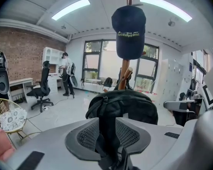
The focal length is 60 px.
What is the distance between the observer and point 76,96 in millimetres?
2032

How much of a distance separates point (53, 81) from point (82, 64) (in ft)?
4.804

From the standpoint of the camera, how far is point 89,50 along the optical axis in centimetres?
261.8

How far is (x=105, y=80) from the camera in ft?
8.389

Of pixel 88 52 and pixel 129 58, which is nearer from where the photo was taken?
pixel 129 58

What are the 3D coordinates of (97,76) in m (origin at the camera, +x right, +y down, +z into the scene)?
(-0.419, -0.415, 2.687)

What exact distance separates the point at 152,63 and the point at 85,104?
3090 millimetres

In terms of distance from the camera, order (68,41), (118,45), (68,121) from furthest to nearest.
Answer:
(68,41) → (68,121) → (118,45)

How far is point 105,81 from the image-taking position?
252.4 cm

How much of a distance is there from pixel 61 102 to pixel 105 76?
80.27 inches

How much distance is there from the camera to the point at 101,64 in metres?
2.619

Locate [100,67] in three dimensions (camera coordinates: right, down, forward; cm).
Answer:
(-27.3, -80.4, 264.9)

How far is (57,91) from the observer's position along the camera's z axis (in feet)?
6.829

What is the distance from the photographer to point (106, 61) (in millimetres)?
2546

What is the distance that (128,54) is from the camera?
22.7 centimetres

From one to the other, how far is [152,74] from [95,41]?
9.841ft
